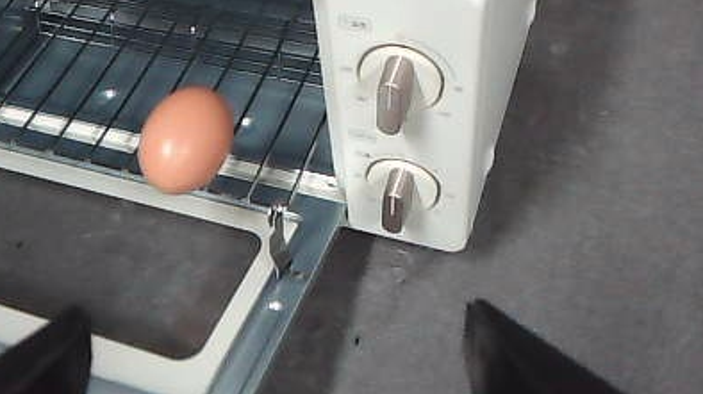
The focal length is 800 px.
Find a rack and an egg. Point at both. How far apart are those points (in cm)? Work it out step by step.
Rack: at (66, 45), depth ≈ 58.6 cm
Egg: at (188, 129), depth ≈ 39.8 cm
Difference in the image plane ≈ 12.6 cm
Depth difference = 58.6 - 39.8 = 18.8 cm
Straight-line distance = sqrt(difference in the image plane^2 + depth difference^2) = sqrt(12.6^2 + 18.8^2) = 22.6 cm
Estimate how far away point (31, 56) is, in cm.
57.6
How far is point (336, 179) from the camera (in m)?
0.42
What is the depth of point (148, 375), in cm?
35.0
